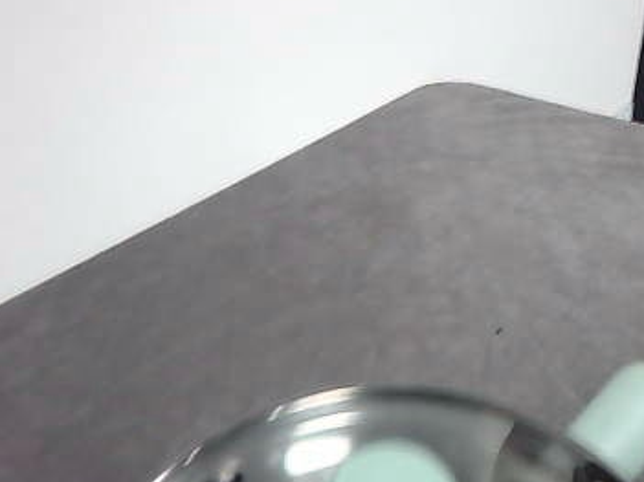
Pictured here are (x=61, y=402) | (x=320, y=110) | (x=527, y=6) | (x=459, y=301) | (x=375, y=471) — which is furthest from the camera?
(x=527, y=6)

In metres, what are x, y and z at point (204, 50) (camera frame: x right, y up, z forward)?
(-0.088, 0.145, 0.660)

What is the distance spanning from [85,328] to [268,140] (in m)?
0.260

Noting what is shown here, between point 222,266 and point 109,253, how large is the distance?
86 mm

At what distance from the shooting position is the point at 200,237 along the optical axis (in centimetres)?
64.5

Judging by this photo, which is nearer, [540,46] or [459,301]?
[459,301]

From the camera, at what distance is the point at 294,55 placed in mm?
736

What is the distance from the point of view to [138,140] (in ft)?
2.085

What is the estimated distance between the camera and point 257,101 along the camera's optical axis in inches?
28.24

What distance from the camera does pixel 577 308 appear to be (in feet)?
1.784

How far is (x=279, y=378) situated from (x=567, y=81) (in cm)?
84.7

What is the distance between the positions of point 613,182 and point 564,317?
0.208 metres

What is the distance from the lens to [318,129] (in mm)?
790

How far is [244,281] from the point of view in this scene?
0.592 m

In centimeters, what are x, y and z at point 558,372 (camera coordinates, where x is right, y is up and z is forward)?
(14.3, -8.0, 48.9)

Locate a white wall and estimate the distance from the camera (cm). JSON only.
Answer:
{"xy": [177, 90], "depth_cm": 65.0}

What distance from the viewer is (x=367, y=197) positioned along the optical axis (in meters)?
0.690

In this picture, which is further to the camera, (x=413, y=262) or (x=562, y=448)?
(x=413, y=262)
